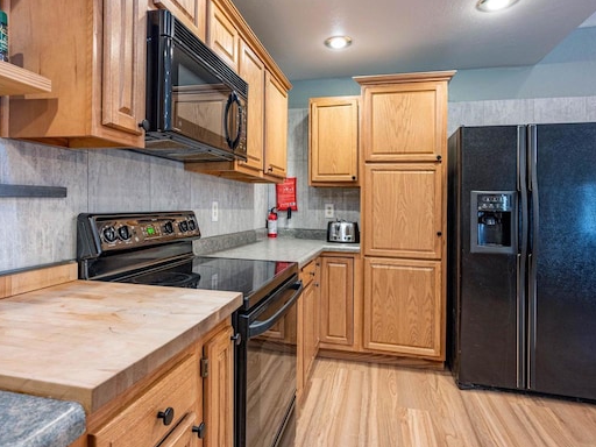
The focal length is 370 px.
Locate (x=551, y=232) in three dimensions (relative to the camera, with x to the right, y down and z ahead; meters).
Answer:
(1.50, 0.05, 2.24)

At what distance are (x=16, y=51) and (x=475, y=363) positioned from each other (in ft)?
8.96

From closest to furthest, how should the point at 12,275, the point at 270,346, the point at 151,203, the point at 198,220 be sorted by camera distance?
the point at 12,275 → the point at 270,346 → the point at 151,203 → the point at 198,220

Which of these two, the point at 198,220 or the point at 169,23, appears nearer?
the point at 169,23

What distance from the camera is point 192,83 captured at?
125cm

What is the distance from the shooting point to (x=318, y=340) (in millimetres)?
2758

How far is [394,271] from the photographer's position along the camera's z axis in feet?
8.78

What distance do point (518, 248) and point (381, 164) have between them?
102cm

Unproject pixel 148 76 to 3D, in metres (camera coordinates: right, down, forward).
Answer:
(-0.46, -0.45, 1.10)

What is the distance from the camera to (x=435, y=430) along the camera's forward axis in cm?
196

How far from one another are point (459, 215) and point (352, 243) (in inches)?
34.0

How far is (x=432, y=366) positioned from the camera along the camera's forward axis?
8.88ft

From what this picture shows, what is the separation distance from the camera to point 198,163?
1.91 metres

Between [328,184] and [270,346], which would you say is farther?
[328,184]

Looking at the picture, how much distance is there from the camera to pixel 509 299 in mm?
2328

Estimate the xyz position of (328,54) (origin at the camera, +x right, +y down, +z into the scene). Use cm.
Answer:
(24, -131, 284)

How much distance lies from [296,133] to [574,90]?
226 centimetres

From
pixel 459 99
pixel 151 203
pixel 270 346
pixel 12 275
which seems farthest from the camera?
pixel 459 99

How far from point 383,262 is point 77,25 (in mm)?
2271

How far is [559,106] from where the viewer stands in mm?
2930

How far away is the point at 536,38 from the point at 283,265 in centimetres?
245

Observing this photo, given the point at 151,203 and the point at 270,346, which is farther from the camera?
the point at 151,203

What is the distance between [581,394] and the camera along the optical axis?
226cm
